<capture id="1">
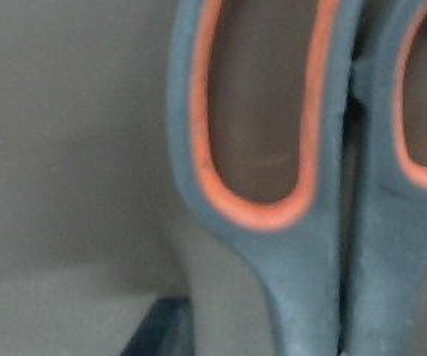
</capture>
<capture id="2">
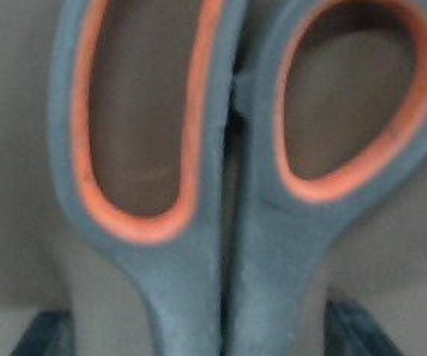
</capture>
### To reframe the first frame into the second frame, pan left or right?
right

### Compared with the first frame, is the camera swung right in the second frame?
yes

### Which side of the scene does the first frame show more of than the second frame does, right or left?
left

